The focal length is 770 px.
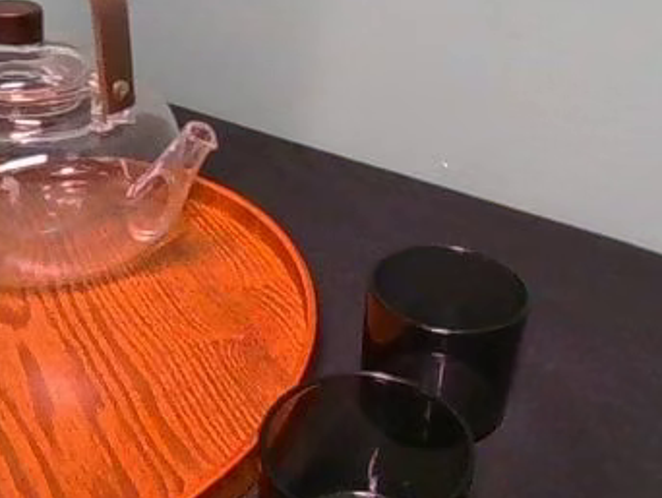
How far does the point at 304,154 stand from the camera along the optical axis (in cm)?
54.9

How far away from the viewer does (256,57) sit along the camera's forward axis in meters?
0.572

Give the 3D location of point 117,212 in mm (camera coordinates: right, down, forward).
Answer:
(-100, -17, 368)

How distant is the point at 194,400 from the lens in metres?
0.316

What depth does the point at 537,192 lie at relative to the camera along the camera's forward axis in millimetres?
489

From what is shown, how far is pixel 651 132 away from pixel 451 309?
0.632 feet

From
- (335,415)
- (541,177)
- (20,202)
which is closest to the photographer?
(335,415)

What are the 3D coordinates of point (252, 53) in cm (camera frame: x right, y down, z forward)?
(-5.6, -14.1, 57.1)

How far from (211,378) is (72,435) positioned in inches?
2.38

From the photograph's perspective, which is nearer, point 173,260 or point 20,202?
point 20,202

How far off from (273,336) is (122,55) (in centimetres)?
14.2

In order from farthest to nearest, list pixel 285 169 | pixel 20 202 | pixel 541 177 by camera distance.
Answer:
pixel 285 169, pixel 541 177, pixel 20 202

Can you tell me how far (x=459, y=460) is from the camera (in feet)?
0.764

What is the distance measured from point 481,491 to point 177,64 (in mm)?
445

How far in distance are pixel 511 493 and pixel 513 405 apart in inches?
2.01

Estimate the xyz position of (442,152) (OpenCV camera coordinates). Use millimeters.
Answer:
(76, -65, 516)

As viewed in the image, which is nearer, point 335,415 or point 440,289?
point 335,415

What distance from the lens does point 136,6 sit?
0.616 metres

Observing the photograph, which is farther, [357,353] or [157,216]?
[157,216]

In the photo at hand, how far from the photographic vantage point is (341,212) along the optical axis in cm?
47.4

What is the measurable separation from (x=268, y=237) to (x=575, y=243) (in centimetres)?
18.5

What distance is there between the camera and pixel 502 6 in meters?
0.456

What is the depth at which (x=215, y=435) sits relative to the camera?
299 millimetres
